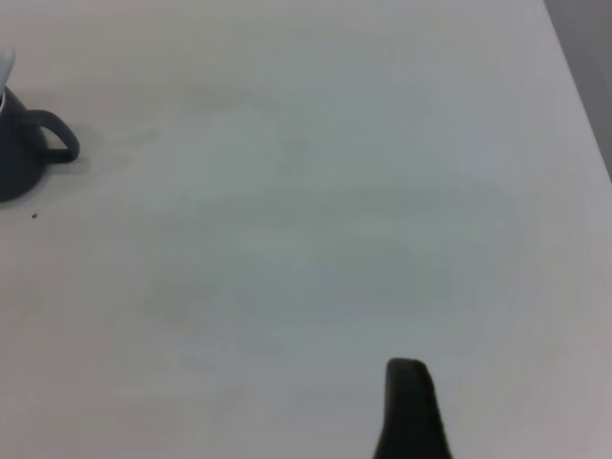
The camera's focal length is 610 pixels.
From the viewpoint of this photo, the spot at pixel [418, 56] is 66.1 cm away.
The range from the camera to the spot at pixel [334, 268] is 53.1 cm.
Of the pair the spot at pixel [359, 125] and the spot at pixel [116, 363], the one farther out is the spot at pixel [359, 125].
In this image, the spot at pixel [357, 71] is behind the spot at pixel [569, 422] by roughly 18.0 cm.
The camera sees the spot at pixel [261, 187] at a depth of 57.4 cm.
